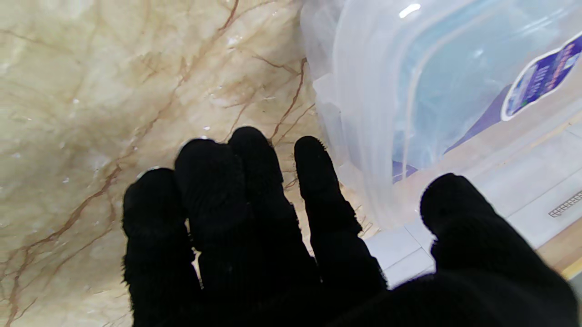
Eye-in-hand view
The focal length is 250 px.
Ranking pixel column 109, row 43 and pixel column 85, row 170 by depth, the farther comes out as pixel column 85, row 170.
As the crow flies, pixel column 174, row 129 to pixel column 535, row 173 is 0.531 metres.
The picture puts pixel column 174, row 129 at a depth of 0.144 metres.
The distance of pixel column 276, row 204 from pixel column 572, row 179 is about 0.528 metres.
